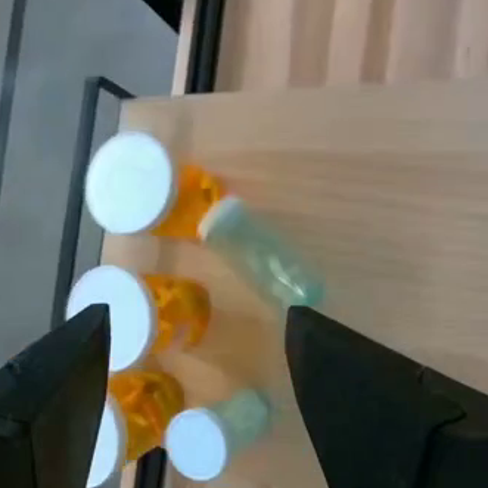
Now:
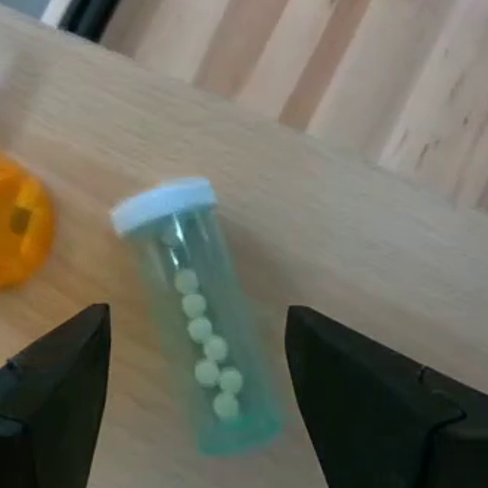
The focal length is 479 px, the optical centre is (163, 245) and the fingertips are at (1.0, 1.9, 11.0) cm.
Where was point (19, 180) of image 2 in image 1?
[200, 176]
